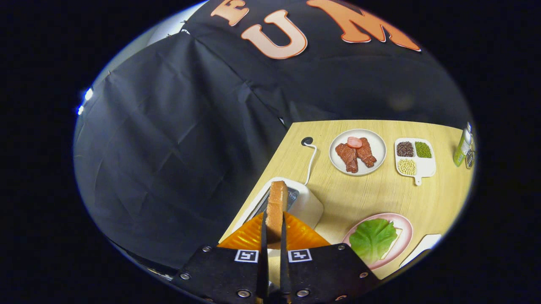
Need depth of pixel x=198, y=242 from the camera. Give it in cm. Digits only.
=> 71.7
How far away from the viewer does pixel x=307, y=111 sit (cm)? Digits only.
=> 84.4
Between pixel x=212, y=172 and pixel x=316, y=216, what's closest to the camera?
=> pixel x=316, y=216
